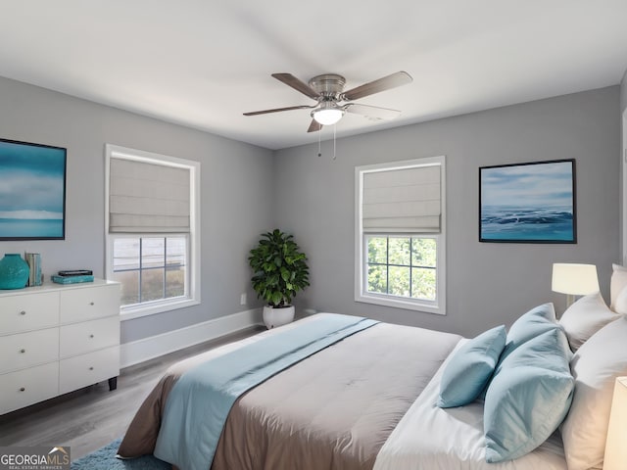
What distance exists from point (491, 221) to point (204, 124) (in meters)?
3.26

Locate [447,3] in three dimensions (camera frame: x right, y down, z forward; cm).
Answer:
(72, -124, 187)

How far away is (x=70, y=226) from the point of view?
3133mm

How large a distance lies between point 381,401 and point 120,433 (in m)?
1.87

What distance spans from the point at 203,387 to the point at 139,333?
2266mm

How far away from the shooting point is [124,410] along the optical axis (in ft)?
8.82

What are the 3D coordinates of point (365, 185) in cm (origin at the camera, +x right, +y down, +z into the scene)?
(65, -62, 437)

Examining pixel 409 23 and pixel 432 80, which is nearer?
pixel 409 23

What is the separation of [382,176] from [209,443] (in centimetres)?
337

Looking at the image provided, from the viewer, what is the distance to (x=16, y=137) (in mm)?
2812

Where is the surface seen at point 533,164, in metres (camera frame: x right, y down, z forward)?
(2.03, -0.66, 3.23)

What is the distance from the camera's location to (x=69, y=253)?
313 centimetres

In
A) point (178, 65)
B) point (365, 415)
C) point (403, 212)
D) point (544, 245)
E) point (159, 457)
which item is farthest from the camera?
point (403, 212)

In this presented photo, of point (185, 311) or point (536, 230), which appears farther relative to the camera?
point (185, 311)

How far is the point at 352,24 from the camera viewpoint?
2.07 m

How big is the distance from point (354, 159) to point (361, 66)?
1896 mm

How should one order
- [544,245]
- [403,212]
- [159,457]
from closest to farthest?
[159,457], [544,245], [403,212]

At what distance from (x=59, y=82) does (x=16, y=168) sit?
0.78m

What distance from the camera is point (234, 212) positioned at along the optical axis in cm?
468

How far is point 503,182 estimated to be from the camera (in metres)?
3.38

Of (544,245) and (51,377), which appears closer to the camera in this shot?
(51,377)

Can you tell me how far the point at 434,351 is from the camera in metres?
2.30

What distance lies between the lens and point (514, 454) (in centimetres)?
119
